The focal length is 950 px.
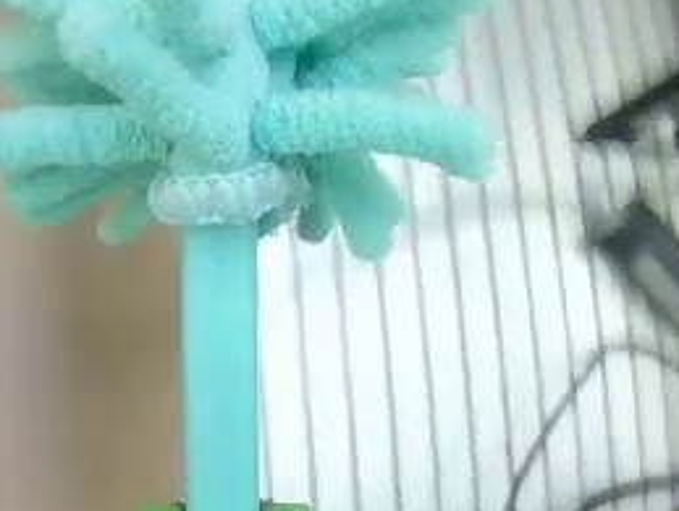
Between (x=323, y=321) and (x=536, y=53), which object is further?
(x=536, y=53)

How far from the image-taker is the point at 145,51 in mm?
96

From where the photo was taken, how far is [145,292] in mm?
444

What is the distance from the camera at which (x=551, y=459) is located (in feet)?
2.157

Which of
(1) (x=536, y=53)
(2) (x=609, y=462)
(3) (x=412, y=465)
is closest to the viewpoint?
(3) (x=412, y=465)

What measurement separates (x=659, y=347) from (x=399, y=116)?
2.163 feet

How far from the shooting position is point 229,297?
0.114m

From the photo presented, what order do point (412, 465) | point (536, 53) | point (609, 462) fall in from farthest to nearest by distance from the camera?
point (536, 53), point (609, 462), point (412, 465)

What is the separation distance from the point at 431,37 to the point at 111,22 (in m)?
0.042

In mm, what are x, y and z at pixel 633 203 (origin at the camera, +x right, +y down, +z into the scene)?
(226, -42, 709)

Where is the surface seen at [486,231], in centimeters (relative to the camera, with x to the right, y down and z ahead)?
(10.7, -1.8, 68.9)

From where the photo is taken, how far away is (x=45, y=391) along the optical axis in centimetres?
41.5

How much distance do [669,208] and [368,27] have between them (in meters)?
0.683

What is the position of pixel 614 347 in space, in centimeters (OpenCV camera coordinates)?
(21.0, 6.7, 70.2)

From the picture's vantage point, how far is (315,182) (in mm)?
122

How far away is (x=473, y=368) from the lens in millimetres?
656

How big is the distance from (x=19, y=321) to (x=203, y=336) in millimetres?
330

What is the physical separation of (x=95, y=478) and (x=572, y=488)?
0.376 meters

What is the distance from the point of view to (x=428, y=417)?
0.635m

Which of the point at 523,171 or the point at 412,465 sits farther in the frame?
the point at 523,171

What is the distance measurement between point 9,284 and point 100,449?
88 millimetres

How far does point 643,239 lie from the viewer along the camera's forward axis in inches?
27.66

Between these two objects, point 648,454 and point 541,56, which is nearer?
point 648,454
